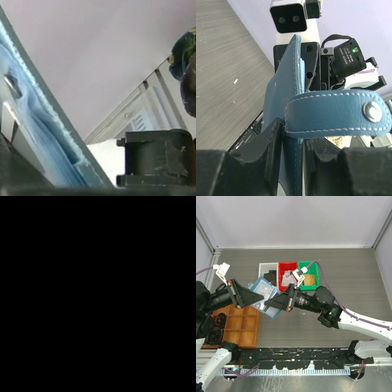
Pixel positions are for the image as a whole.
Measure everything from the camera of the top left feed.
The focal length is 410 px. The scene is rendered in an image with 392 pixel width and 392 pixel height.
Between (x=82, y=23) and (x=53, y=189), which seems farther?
(x=82, y=23)

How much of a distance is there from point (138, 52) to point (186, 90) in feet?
0.645

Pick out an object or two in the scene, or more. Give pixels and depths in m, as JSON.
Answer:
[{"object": "holder", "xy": [1, 45], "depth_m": 0.116}]

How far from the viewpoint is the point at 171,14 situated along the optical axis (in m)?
0.713

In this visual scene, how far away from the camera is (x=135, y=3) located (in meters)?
0.690

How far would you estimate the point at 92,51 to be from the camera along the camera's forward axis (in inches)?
28.91

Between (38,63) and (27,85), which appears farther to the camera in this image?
(38,63)

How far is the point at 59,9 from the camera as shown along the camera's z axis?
26.54 inches

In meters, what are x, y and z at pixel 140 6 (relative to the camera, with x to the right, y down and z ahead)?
(0.064, -0.148, 0.694)

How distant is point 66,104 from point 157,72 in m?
0.173

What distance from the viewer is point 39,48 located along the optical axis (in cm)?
71.6

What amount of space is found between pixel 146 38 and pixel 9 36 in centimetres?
63.3

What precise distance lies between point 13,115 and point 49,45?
1.986ft

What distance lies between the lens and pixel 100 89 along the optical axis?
78.8 centimetres

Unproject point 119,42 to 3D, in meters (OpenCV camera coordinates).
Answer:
(0.033, -0.094, 0.733)

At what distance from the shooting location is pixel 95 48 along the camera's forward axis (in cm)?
73.1

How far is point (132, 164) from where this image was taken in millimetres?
449

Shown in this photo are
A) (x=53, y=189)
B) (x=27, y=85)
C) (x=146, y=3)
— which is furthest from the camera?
(x=146, y=3)
